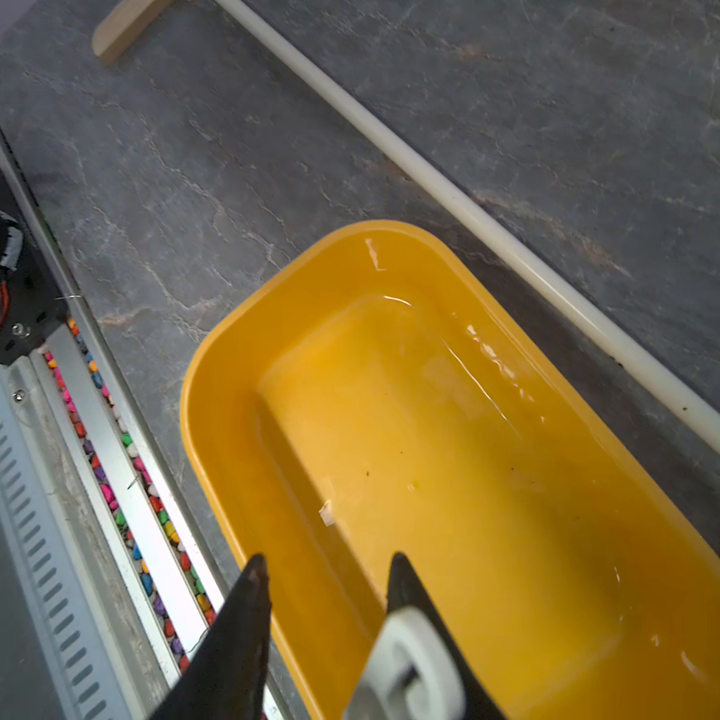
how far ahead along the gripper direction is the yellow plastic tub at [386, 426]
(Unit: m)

0.141 metres.

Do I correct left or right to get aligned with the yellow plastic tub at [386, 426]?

Right.

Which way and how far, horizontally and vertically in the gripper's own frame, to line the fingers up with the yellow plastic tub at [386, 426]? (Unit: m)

Right by 0.037 metres / down by 0.062 metres.

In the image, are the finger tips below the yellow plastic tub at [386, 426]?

Yes.

